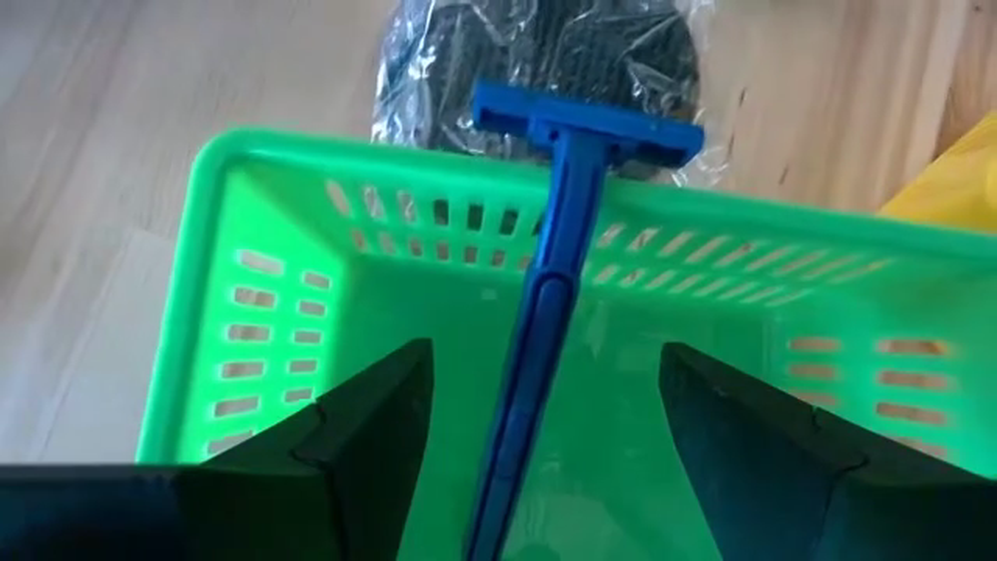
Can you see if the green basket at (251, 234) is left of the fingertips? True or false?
True.
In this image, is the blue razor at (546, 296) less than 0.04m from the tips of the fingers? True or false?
True.
